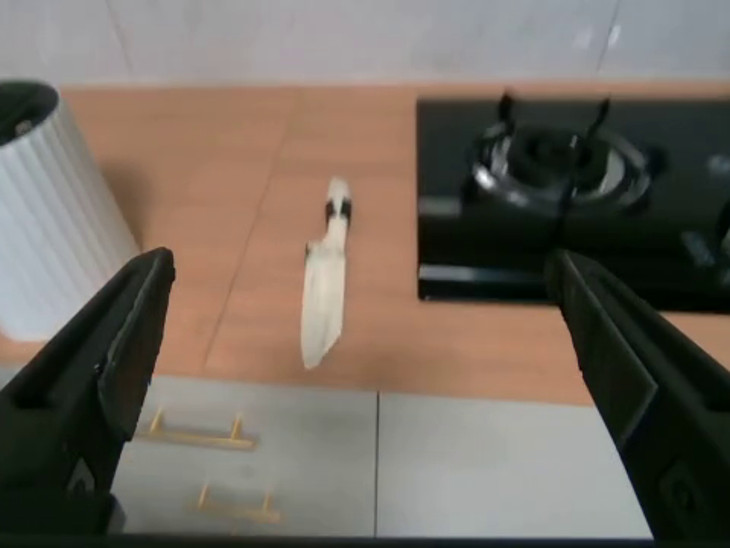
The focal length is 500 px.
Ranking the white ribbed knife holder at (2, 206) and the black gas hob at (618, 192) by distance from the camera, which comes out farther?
the black gas hob
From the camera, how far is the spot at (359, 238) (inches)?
~22.4 in
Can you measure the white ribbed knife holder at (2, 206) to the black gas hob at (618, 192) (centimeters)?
~63.6 cm
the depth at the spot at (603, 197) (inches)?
~24.0 in
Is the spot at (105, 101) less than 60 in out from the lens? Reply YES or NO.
YES
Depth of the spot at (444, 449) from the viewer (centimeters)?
~40.8 cm
